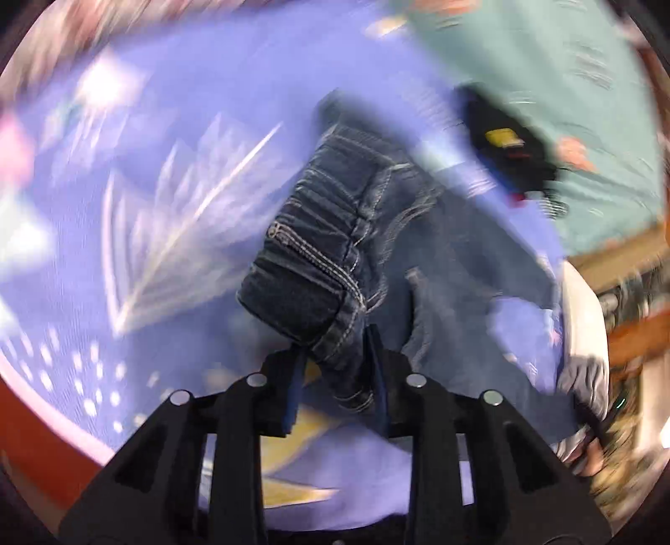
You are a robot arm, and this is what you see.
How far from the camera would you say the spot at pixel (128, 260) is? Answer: around 3.7in
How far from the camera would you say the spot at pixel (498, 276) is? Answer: around 12.6in
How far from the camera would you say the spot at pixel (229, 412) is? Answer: around 2.3in
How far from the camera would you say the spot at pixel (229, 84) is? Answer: around 6.3in
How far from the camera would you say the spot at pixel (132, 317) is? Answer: around 3.5in
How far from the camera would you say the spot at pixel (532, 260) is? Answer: around 18.2in
